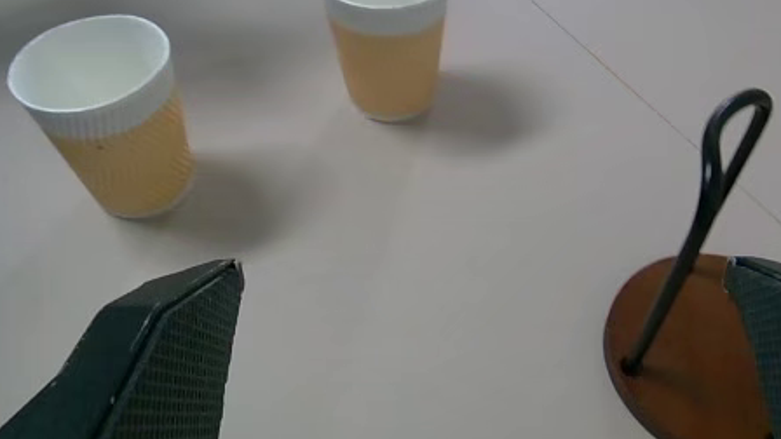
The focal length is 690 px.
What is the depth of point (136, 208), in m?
0.357
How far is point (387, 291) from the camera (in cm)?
33.6
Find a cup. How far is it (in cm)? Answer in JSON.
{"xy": [93, 79], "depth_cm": 34.6}
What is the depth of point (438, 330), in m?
0.322
